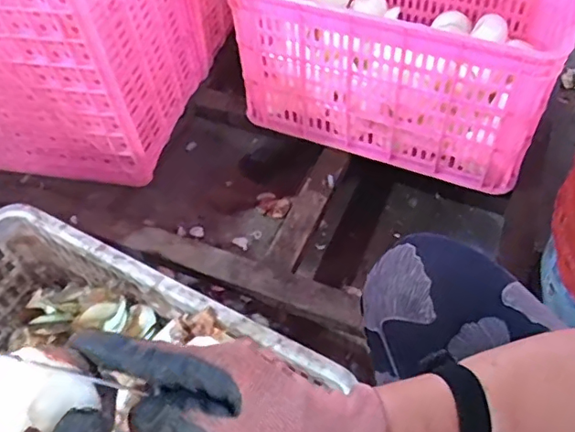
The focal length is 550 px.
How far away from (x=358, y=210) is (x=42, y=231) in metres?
0.57

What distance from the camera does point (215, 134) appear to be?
1237 mm

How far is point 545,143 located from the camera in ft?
3.66

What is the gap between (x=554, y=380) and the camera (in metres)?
0.33

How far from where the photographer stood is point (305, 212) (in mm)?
914

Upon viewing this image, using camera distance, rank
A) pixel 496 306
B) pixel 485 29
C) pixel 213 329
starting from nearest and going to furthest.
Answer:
pixel 496 306, pixel 213 329, pixel 485 29

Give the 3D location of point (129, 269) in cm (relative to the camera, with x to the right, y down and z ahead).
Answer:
(-18.8, 6.3, 67.5)

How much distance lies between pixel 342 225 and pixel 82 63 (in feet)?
1.71

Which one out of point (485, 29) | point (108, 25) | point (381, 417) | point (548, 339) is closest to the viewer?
point (381, 417)

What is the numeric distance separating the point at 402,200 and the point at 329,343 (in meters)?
0.35

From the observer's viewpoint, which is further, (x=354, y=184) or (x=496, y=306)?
(x=354, y=184)

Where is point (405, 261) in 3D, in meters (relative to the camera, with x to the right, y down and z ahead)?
(0.094, 0.036, 0.434)

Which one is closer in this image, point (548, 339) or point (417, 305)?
point (548, 339)

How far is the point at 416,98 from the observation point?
2.810ft

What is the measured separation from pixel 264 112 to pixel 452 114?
1.160 ft

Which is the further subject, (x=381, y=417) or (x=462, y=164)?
(x=462, y=164)

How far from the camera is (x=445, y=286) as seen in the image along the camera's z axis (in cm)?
41.3

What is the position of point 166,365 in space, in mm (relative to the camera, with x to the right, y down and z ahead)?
(-66, 82, 311)

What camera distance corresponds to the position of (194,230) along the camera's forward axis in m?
1.06

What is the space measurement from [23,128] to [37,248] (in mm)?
223

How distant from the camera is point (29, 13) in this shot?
693 mm

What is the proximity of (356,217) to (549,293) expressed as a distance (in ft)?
1.24

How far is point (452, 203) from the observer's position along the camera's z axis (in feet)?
3.54
